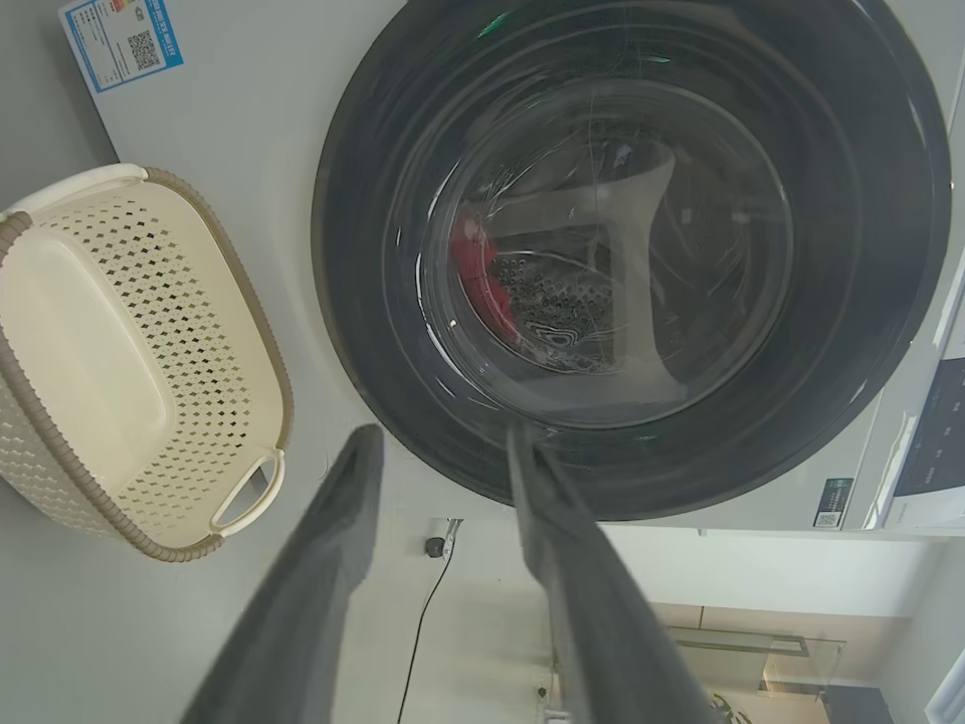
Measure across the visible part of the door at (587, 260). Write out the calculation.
Actual span ≈ 43.0 cm
Edges: (313, 260), (942, 260)
Span in the image = 942 − 313 = 629 px
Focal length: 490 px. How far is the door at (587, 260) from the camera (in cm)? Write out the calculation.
Depth = focal length × actual span ÷ span in the image = 490 × 43.0 ÷ 629 = 33.5 cm
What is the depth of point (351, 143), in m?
0.344
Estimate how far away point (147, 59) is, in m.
0.366
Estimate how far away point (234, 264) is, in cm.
41.2
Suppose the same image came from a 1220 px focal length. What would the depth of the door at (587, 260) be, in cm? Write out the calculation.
Depth = focal length × actual span ÷ span in the image = 1220 × 43.0 ÷ 629 = 83.4 cm
